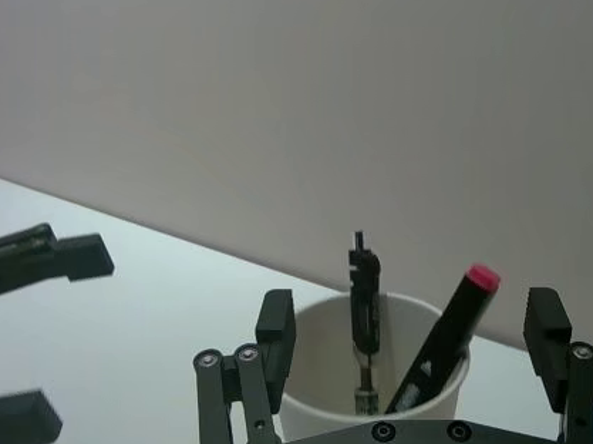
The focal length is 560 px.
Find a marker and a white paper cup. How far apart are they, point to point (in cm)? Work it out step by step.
Marker: at (431, 370), depth ≈ 23.1 cm
White paper cup: at (326, 357), depth ≈ 27.5 cm
Difference across the image ≈ 4.8 cm
Depth difference = 27.5 - 23.1 = 4.4 cm
Total distance = sqrt(difference across the image^2 + depth difference^2) = sqrt(4.8^2 + 4.4^2) = 6.5 cm
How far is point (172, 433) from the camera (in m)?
0.343
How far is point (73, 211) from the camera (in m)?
0.667
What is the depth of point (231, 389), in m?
0.141
